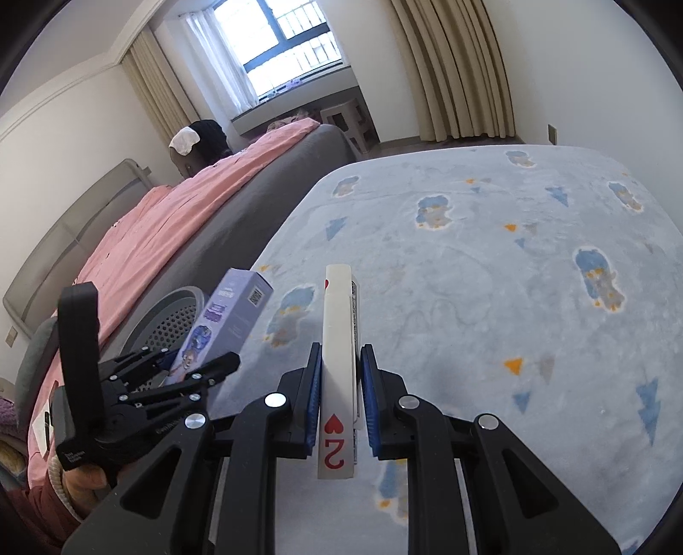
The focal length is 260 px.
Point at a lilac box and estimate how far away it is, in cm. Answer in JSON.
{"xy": [233, 309], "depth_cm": 21.2}
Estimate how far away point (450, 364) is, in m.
0.186
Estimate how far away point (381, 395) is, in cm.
8.0
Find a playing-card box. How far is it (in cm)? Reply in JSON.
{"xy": [335, 451], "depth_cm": 8.2}
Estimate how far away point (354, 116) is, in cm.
184.1
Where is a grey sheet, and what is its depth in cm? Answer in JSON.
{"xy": [240, 230], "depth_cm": 63.8}
